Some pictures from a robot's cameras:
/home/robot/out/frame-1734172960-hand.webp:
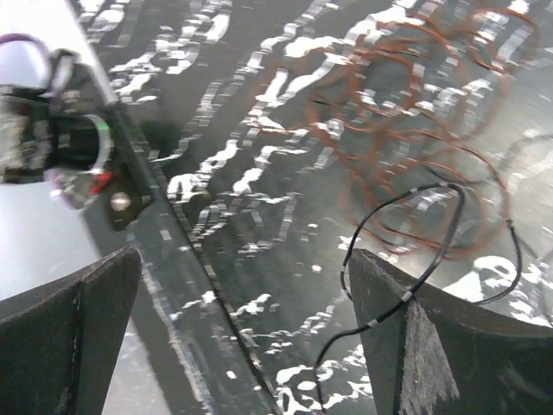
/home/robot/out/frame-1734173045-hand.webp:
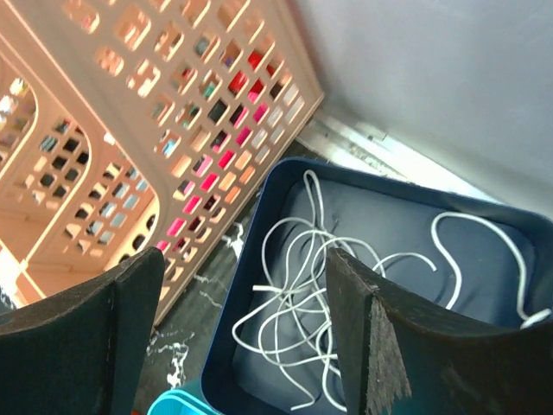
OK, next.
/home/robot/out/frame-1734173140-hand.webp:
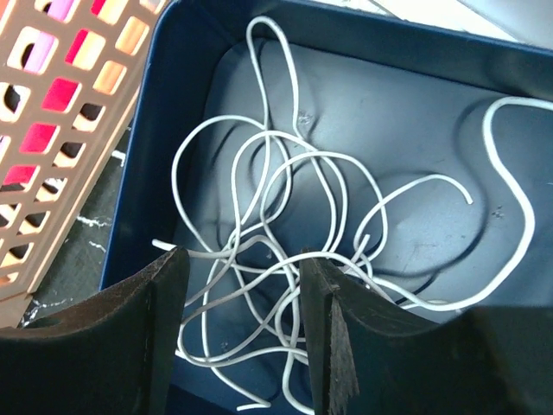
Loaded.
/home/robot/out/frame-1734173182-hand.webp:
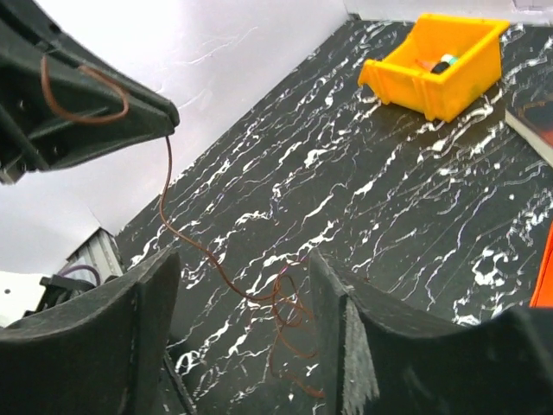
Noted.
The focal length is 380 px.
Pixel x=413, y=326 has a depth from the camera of 6.9 cm.
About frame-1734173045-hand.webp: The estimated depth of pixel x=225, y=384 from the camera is 28.3 cm.
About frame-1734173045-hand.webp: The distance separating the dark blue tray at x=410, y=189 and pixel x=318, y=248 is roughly 7.9 cm.
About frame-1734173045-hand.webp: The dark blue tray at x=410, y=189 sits 25.1 cm from the camera.
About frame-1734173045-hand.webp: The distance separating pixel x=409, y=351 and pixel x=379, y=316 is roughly 1.7 cm.
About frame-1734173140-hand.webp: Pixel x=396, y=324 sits 7.2 cm from the camera.
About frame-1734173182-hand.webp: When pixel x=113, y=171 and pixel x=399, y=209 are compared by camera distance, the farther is pixel x=113, y=171.
